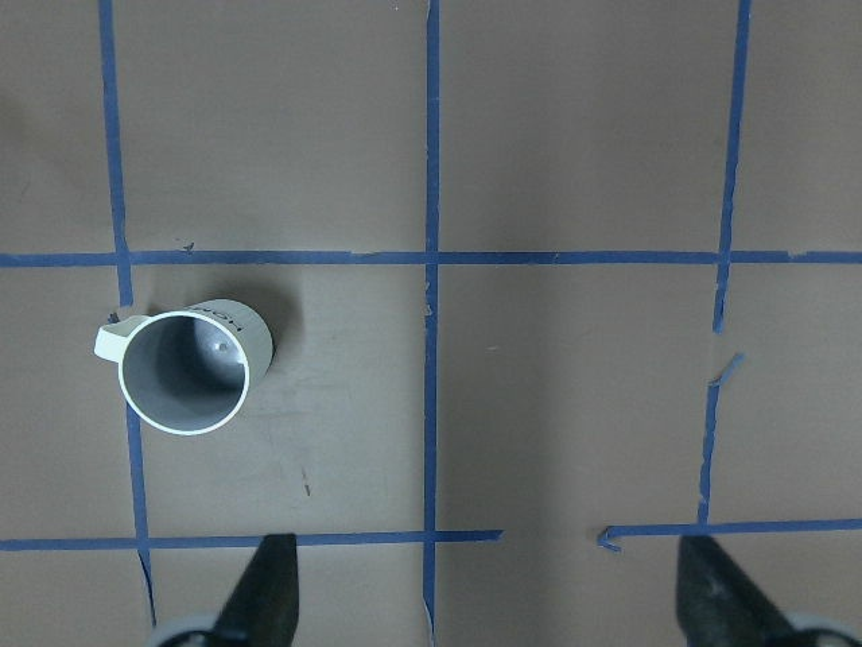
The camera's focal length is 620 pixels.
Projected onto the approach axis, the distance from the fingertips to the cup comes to 33.7 cm.
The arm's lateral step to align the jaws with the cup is 21.0 cm to the left.
